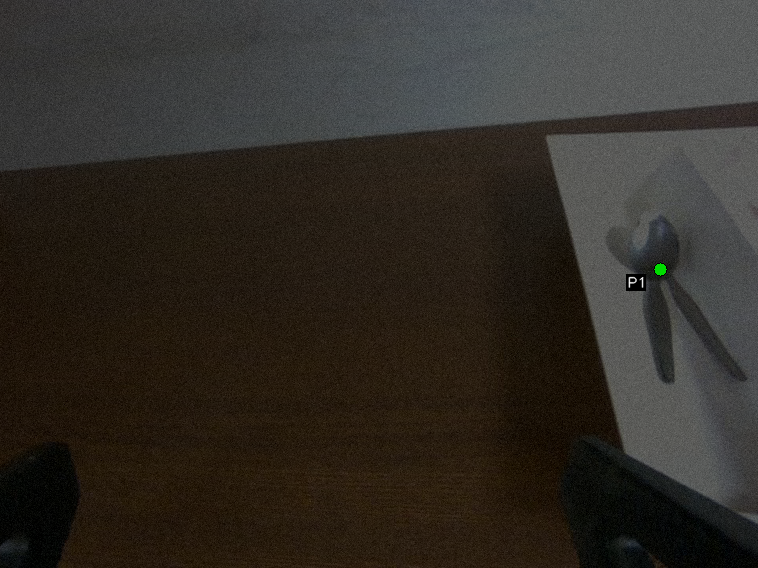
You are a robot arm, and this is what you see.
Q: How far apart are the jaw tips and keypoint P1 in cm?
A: 33.5
